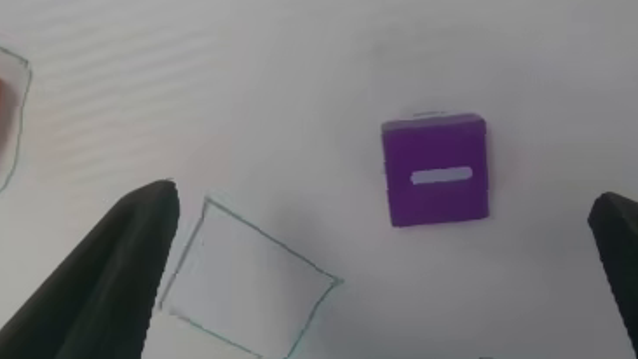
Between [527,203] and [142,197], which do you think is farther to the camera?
[527,203]

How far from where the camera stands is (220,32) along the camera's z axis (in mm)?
175

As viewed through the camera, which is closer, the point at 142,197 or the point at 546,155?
the point at 142,197

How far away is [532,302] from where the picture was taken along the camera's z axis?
0.189 m

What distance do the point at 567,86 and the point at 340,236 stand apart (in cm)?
8.4

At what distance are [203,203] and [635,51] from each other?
0.141 m

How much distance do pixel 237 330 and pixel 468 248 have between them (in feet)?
0.280

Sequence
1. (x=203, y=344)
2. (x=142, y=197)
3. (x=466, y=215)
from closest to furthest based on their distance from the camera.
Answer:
(x=142, y=197), (x=466, y=215), (x=203, y=344)

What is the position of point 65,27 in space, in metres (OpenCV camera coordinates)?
(-0.077, -0.046, 0.178)

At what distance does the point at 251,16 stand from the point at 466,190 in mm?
82

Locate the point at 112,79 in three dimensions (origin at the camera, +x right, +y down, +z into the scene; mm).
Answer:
(-64, -31, 181)

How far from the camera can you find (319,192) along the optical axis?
0.185 m

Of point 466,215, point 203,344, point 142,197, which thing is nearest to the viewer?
point 142,197

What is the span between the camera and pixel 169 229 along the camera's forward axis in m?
0.127

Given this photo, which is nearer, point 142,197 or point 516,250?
point 142,197

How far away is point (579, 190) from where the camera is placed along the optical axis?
179mm

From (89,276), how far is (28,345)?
0.66 inches

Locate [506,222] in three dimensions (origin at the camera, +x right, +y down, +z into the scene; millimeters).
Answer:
(62, 14, 183)

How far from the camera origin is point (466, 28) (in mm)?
170

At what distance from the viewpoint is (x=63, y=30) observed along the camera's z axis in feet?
0.585

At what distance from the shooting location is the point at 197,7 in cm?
17.4

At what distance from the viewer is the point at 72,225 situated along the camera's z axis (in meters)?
0.194

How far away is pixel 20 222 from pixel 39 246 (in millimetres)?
10
